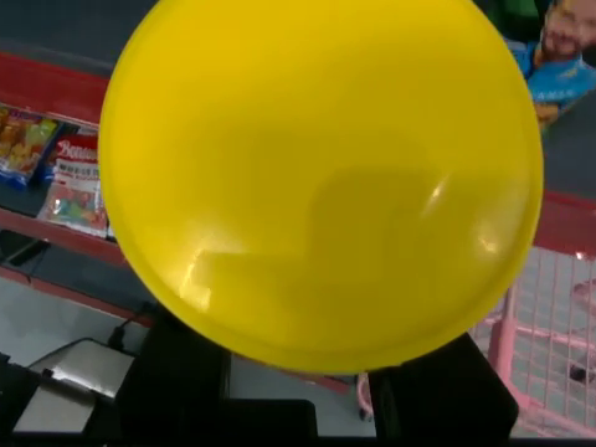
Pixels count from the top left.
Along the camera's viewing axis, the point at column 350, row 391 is 41 in out.
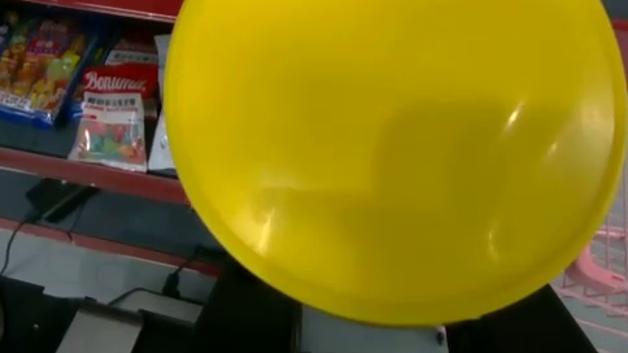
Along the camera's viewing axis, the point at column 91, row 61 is 29 in out.
